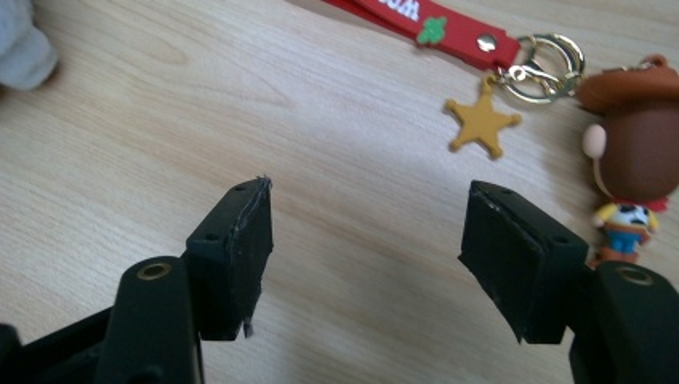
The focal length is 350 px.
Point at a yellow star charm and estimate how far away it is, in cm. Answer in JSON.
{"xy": [482, 120], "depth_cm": 13.8}
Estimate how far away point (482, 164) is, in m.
0.14
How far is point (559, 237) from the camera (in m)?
0.07
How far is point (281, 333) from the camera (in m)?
0.13
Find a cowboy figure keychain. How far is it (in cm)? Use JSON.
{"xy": [442, 29], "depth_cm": 14.2}
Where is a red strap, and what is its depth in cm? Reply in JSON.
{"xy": [402, 18], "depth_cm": 14.3}
